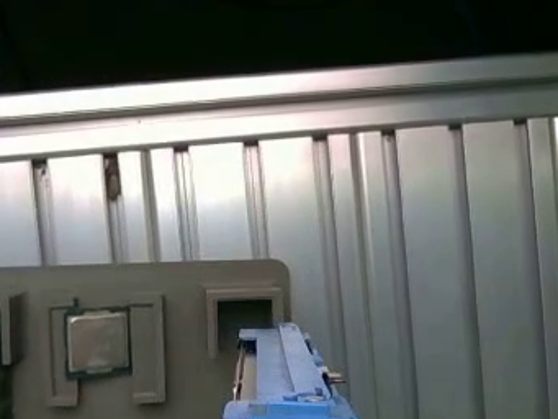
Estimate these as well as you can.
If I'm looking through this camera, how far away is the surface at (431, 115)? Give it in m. 0.384
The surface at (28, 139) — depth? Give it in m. 0.358
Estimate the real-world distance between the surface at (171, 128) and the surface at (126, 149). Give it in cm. 2.8
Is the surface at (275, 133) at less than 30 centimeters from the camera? No
